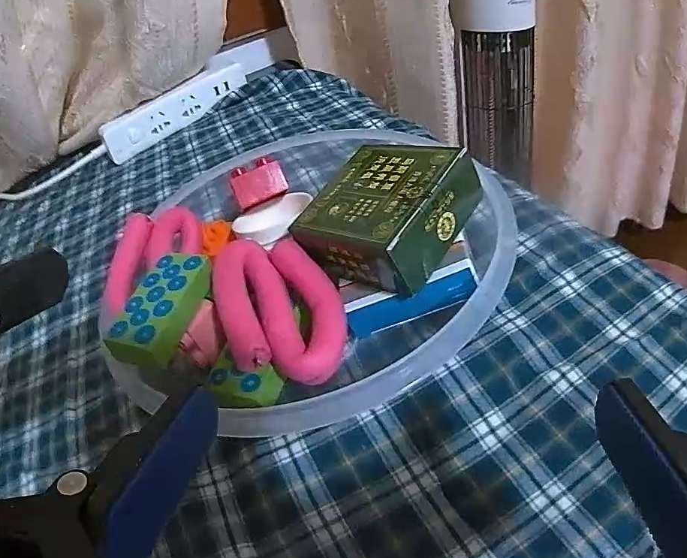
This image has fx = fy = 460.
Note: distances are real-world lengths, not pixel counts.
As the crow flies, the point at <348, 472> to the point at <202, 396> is 93 mm.
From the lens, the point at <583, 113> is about 734 mm away.
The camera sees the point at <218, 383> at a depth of 198 mm.
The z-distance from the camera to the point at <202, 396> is 103 mm.
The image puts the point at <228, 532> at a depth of 163 mm.
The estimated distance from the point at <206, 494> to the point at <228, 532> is 22 mm.
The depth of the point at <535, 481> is 151 mm.
